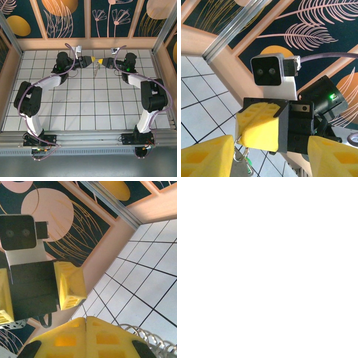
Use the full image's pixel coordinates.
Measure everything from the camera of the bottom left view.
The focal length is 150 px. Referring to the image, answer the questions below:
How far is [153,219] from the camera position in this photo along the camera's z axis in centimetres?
66.4

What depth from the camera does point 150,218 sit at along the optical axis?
66.8 cm

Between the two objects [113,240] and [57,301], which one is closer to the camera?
[57,301]

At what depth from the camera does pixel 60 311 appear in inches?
31.55

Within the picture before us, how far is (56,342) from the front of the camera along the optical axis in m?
0.068

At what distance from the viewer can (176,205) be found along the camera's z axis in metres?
0.499

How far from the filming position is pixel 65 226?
2.400ft

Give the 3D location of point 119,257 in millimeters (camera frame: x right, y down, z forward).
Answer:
(152, -60, 721)

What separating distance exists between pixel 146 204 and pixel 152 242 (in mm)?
171

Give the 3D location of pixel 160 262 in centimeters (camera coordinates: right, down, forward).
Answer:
(22.0, -2.1, 45.3)

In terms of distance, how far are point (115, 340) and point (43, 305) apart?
13.2 cm

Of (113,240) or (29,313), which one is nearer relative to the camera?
(29,313)

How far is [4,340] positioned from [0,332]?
53 millimetres

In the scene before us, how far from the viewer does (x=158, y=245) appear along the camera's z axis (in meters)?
0.511

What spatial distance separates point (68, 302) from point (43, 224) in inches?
4.19

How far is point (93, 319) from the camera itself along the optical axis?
0.084 metres

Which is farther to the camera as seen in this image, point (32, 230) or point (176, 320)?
point (176, 320)
